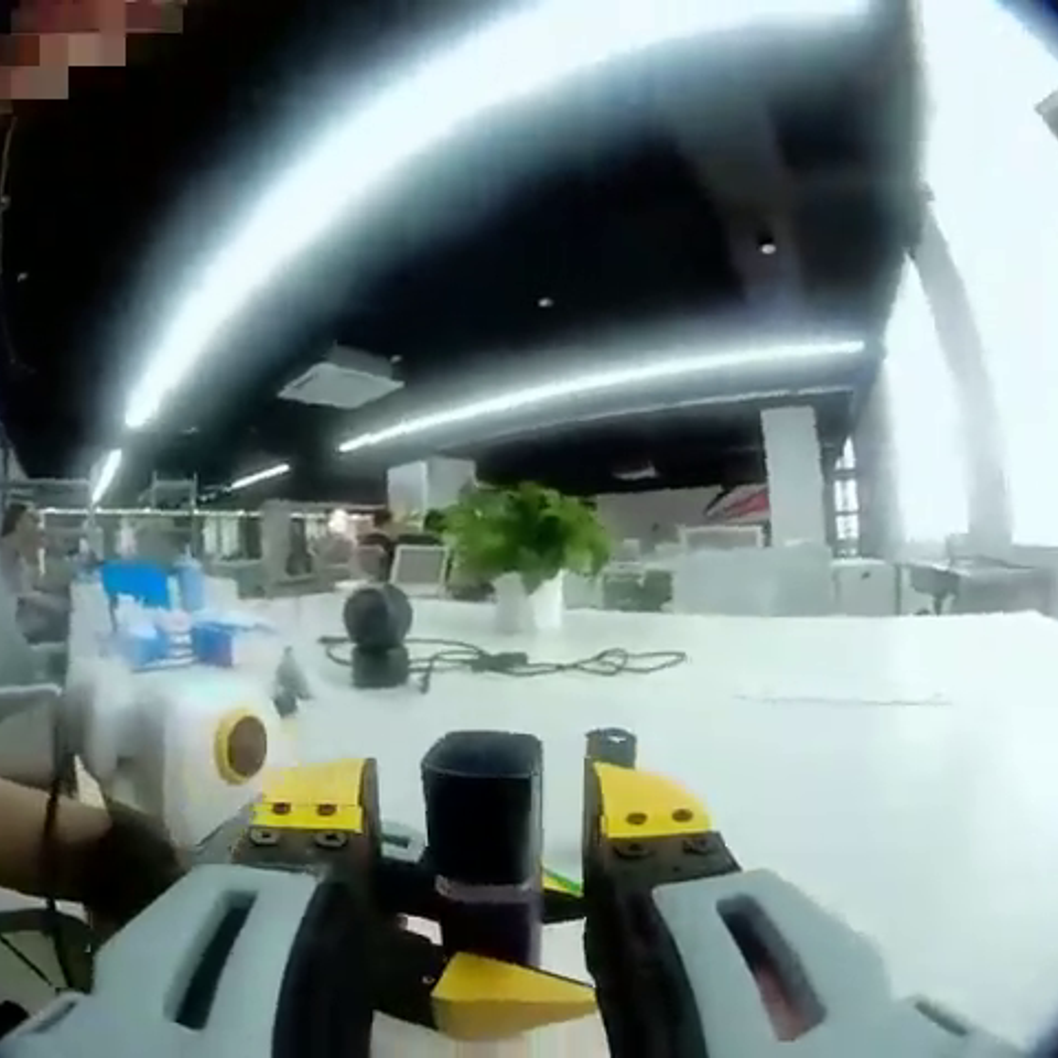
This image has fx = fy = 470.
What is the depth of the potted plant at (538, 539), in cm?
90.6
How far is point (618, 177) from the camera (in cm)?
172.2
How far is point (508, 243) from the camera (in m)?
2.29
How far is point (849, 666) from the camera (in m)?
0.53
